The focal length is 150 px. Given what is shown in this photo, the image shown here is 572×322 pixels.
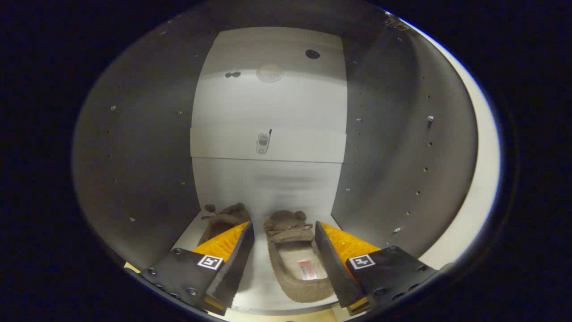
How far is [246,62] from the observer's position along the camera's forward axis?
0.242 meters

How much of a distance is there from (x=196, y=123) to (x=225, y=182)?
16.4 centimetres

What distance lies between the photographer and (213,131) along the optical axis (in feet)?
0.878

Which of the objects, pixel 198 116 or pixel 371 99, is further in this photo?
pixel 198 116

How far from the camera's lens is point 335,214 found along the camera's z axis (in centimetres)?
32.7

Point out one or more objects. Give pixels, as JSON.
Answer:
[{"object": "shoe cabinet", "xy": [147, 147]}]

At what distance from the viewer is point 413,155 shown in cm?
12.7

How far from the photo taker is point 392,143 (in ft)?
0.545

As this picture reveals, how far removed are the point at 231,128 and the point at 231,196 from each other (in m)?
0.173

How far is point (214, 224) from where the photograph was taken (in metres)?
0.190

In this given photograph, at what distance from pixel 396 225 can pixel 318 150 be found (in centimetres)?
22.1

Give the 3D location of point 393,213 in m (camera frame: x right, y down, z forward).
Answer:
(0.139, 0.071, 0.151)

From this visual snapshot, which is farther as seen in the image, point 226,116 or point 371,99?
point 226,116

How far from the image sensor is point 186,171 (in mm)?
257

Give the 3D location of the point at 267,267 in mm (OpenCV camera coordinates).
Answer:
(-35, 181, 177)

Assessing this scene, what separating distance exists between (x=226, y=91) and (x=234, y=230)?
30.0 cm

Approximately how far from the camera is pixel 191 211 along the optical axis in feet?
0.867
